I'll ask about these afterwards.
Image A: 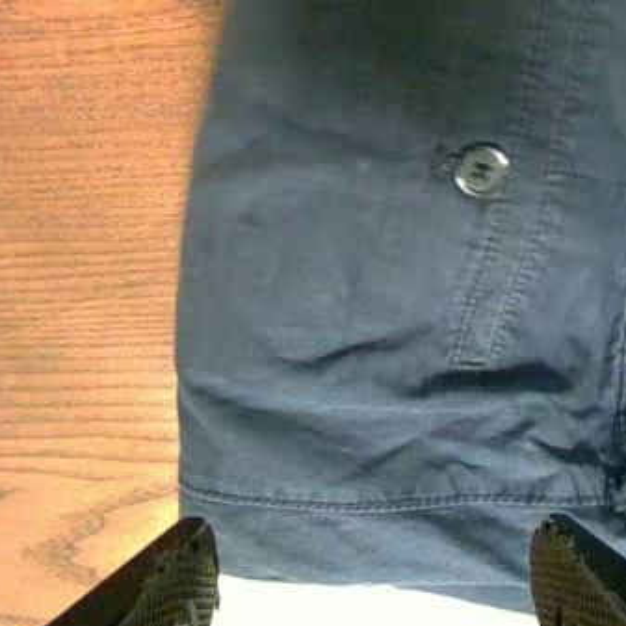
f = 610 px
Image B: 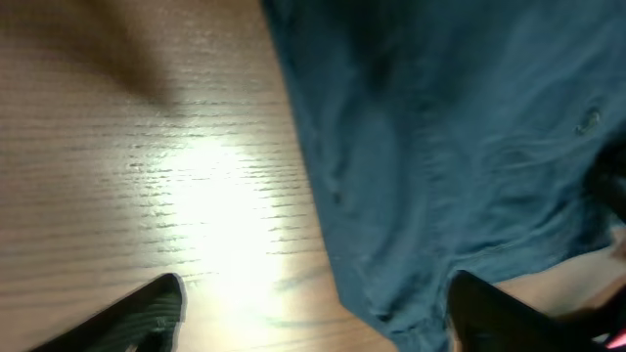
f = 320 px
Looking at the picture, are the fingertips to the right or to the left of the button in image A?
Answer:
left
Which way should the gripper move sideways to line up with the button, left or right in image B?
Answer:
right
